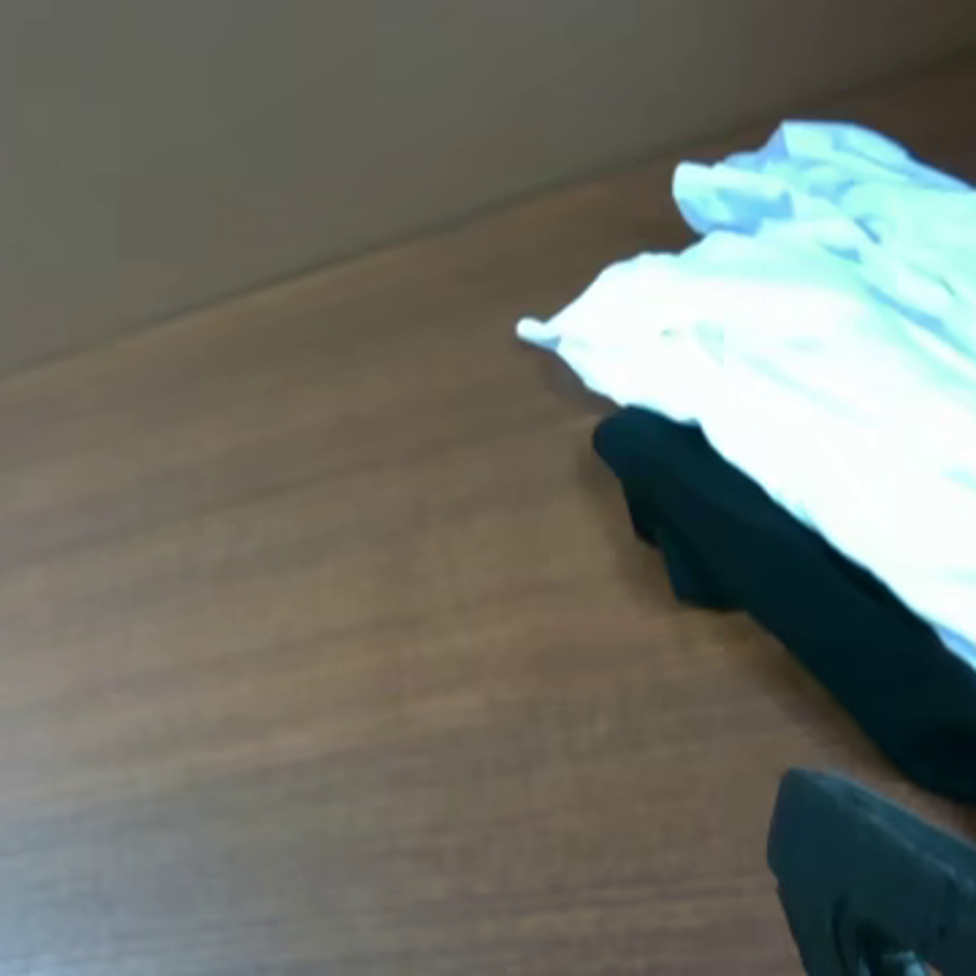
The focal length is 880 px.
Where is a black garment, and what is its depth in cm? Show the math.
Pixel: (841, 624)
Edge pixels: (851, 715), (923, 623)
Apparent span = sqrt((923 - 851)^2 + (715 - 623)^2) = 117 px
Real span: about 3.6 cm
Distance = focal length * real span / apparent span = 880 * 3.6 / 117 = 27.1 cm
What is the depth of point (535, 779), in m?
0.283
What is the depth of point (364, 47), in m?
0.510
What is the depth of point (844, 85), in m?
0.535
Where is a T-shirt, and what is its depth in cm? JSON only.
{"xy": [920, 353], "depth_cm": 34.0}
